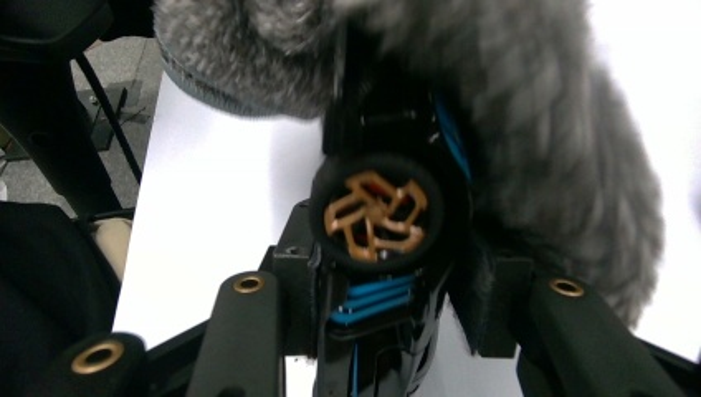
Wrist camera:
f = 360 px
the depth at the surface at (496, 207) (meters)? 0.079 meters
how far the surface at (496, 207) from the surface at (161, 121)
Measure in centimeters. 24.6 centimeters
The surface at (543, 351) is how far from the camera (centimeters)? 6.2 centimeters
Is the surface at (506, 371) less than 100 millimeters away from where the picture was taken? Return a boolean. false
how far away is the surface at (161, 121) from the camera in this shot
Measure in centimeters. 25.3 centimeters
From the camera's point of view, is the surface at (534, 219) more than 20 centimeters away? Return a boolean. false
